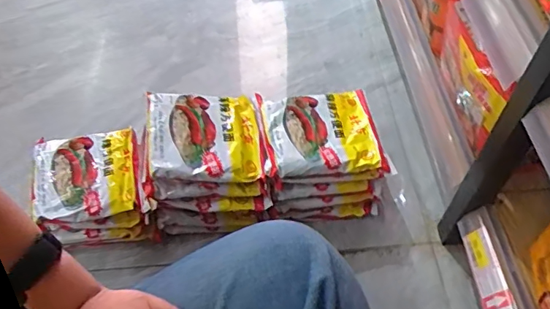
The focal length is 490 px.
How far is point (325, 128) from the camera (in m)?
0.631
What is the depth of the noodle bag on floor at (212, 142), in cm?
62.0
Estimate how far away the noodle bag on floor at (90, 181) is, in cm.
65.8
